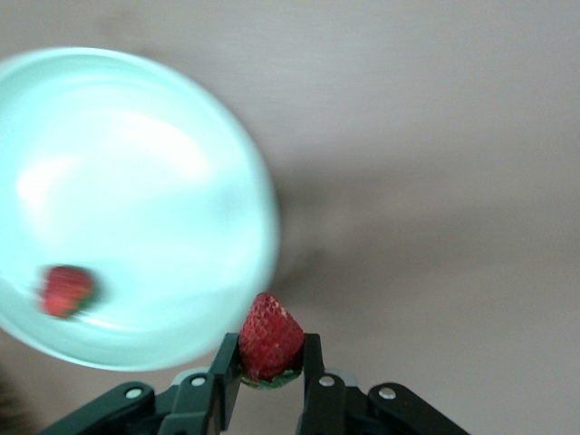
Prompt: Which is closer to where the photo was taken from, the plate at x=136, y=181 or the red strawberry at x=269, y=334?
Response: the red strawberry

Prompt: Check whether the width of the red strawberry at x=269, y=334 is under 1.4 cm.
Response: no

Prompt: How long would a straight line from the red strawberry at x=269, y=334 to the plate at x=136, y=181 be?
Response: 14.1 cm

